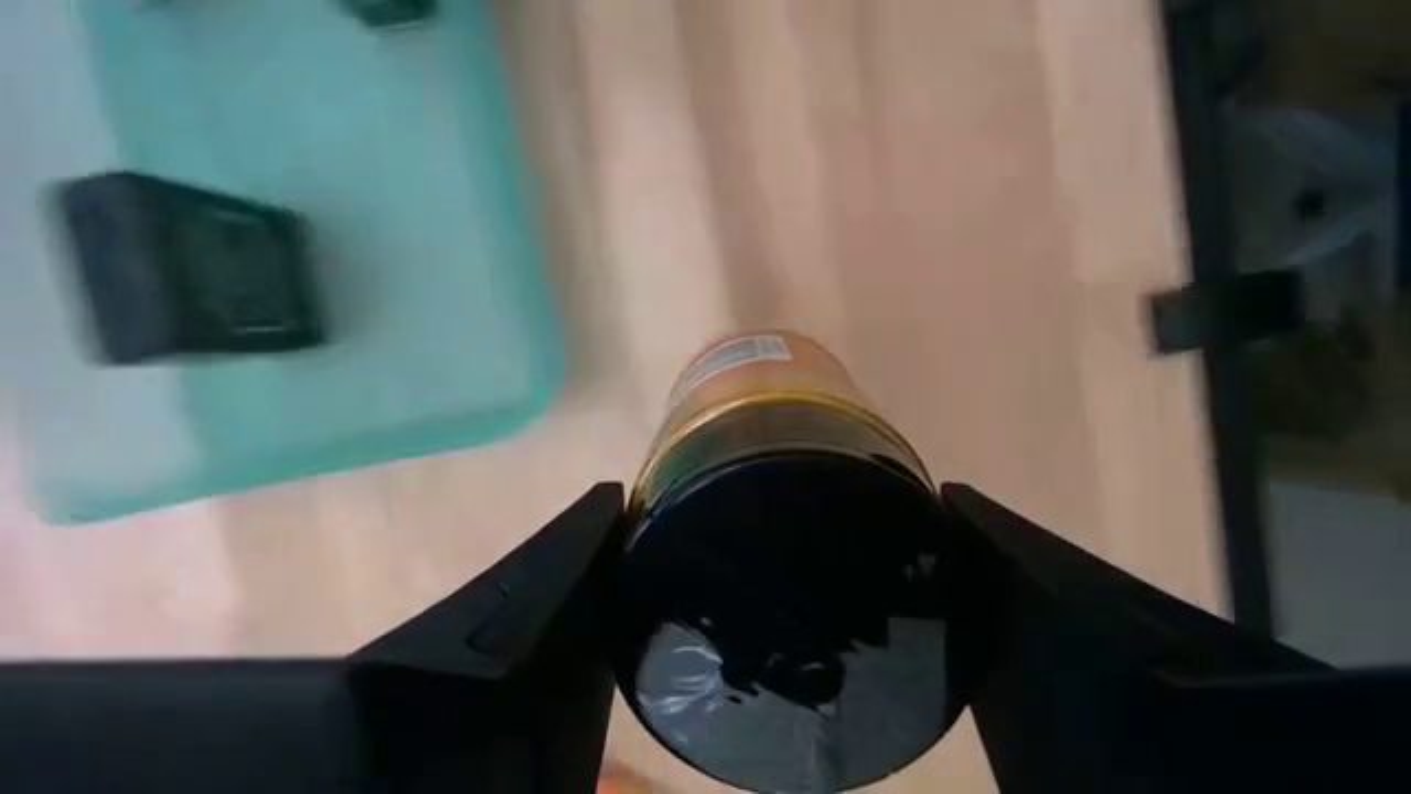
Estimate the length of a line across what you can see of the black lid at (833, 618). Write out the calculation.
Physical size ≈ 3.8 cm
Endpoints: (617, 638), (957, 608)
Apparent size = √((957 − 617)² + (638 − 608)²) = 341 px
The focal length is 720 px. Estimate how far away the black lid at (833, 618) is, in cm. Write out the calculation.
Distance from the camera = focal length × physical size / apparent size = 720 × 3.8 / 341 = 8.0 cm
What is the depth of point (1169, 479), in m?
0.289
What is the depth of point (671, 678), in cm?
8.0
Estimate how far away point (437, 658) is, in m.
0.060
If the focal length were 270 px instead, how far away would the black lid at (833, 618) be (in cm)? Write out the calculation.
Distance from the camera = focal length × physical size / apparent size = 270 × 3.8 / 341 = 3.0 cm
